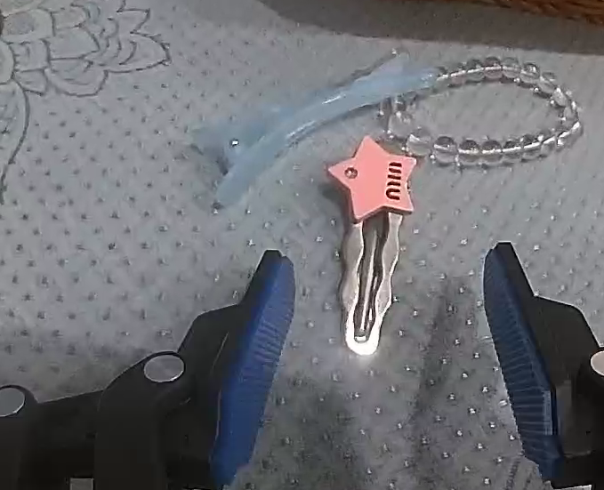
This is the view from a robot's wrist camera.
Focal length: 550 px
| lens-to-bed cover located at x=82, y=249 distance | 135 millimetres. |
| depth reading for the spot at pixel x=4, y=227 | 136 millimetres. |
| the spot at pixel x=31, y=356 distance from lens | 121 millimetres. |
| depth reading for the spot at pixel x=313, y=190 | 149 millimetres. |
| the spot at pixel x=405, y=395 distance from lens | 125 millimetres. |
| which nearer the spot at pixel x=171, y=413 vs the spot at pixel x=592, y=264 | The spot at pixel x=171, y=413. |
